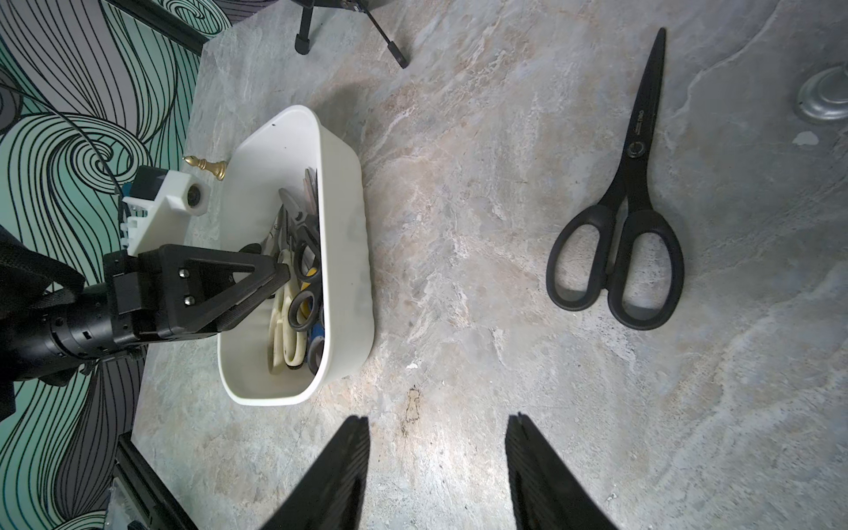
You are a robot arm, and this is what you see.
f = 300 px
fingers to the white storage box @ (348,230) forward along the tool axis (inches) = 7.1
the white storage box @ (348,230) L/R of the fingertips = left
